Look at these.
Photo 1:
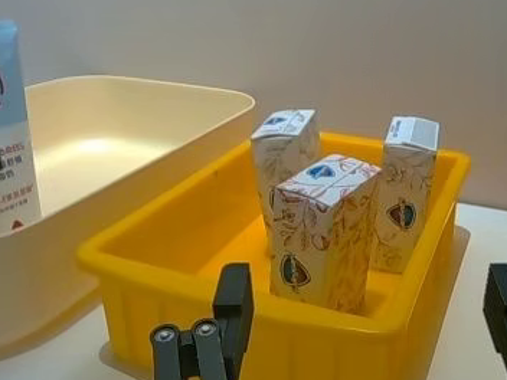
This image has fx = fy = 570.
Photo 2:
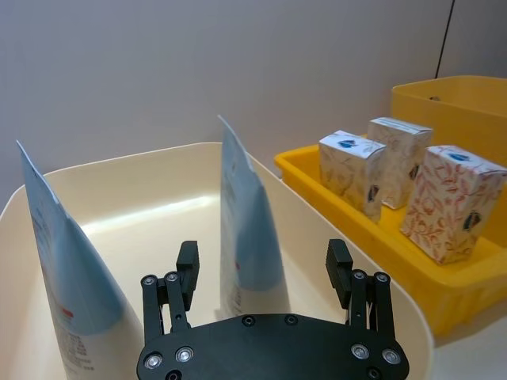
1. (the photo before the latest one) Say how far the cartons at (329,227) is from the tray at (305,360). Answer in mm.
About 66 mm, straight-line.
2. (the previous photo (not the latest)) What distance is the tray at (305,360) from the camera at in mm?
It's roughly 269 mm from the lens.
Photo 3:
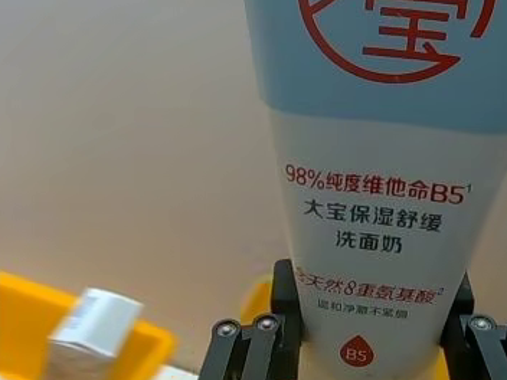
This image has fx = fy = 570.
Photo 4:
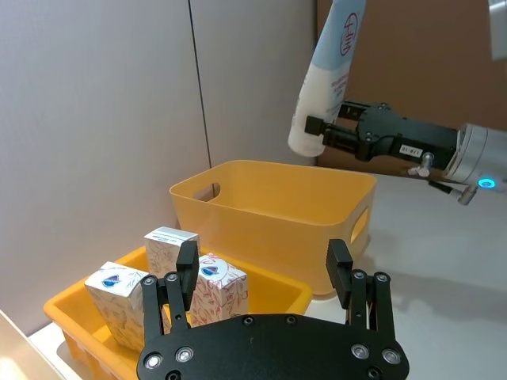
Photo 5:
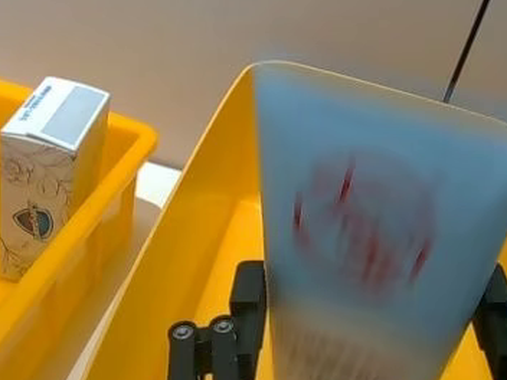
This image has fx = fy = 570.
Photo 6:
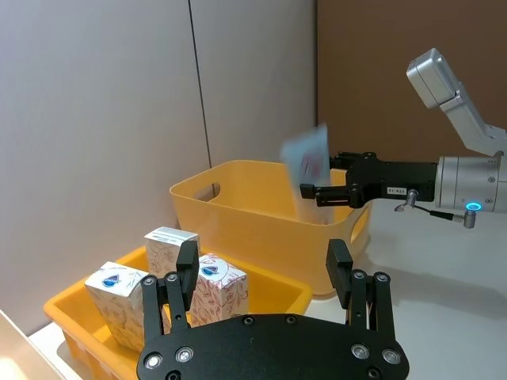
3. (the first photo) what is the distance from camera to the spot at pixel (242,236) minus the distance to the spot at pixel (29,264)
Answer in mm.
125 mm behind.
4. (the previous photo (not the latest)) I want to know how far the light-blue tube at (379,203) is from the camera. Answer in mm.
Somewhere near 139 mm.
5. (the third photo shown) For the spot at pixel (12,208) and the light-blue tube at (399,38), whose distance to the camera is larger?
The spot at pixel (12,208) is farther.
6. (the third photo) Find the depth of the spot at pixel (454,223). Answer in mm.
135 mm or so.
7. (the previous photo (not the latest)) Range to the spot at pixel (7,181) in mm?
294 mm, roughly.
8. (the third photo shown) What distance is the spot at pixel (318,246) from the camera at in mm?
Close to 145 mm.
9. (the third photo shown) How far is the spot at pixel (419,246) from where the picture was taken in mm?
Around 138 mm.
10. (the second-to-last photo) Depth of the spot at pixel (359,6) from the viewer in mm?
Looks like 357 mm.
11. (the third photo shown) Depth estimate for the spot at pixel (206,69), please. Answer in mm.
Maybe 426 mm.
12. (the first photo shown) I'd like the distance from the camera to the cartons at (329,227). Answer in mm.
About 292 mm.
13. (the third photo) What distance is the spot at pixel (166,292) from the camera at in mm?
The depth is 485 mm.
